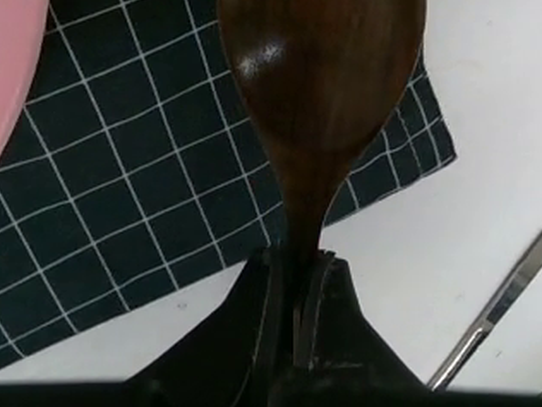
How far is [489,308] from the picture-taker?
0.334 metres

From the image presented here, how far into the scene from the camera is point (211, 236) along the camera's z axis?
229 millimetres

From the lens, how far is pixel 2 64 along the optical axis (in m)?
0.158

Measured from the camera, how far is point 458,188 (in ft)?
0.937

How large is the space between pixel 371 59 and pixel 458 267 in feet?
0.714

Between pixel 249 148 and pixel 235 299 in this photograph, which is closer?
pixel 235 299

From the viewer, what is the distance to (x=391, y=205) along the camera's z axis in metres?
0.273

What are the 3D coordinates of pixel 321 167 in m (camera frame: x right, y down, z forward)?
(0.010, -0.007, 0.125)

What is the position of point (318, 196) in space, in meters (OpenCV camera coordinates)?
(0.009, -0.001, 0.130)

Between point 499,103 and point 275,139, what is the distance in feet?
0.587

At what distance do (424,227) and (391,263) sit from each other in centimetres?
2.1

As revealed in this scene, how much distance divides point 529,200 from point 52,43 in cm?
22.6

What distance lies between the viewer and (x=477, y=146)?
0.279 metres

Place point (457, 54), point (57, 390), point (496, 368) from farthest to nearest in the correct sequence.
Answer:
point (496, 368) → point (457, 54) → point (57, 390)

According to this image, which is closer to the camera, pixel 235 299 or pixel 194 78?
pixel 235 299

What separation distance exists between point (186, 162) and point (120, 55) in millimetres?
41

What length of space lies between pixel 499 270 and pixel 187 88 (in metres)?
0.195

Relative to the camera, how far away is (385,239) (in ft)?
0.919

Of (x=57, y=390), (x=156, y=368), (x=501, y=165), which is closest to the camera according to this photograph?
(x=57, y=390)

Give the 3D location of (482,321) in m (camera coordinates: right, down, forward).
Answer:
(0.108, 0.060, 0.336)

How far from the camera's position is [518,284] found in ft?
1.093

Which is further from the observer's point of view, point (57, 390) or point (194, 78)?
point (194, 78)

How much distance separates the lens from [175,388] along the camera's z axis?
0.254 ft
